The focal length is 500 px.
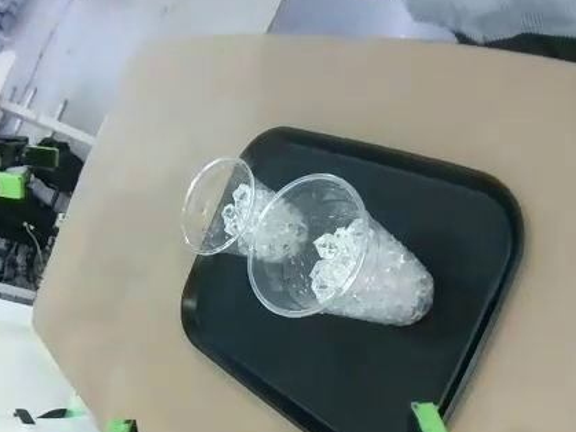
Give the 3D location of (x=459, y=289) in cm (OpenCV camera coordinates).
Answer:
(13.9, 5.6, 38.6)

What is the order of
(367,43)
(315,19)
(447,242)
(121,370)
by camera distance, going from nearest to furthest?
(447,242) → (367,43) → (121,370) → (315,19)

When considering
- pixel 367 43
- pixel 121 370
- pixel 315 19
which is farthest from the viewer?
pixel 315 19

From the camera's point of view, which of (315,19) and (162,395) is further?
(315,19)

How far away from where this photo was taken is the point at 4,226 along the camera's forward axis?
8.052 ft

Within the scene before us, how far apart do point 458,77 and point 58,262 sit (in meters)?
0.91

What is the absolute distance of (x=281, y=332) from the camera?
19.70 inches

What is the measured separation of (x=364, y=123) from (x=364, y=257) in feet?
0.80

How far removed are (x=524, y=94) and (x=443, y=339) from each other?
0.716ft

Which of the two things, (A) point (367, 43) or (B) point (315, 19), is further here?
(B) point (315, 19)

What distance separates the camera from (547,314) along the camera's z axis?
331 mm

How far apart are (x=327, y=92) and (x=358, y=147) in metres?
0.09

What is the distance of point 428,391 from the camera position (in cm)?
37.4

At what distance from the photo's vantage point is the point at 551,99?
375mm

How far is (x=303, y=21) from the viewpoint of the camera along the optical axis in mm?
2195

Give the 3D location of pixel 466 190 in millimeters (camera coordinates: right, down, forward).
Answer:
(152, -24, 410)

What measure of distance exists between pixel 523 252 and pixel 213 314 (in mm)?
359

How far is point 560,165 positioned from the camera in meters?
0.36

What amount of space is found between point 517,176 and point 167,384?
0.49 metres

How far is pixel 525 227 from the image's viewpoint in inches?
14.32

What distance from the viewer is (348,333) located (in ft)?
1.46

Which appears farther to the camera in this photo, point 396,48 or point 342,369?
point 396,48

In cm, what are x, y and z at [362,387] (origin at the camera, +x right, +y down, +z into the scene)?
(6.7, 14.7, 41.6)
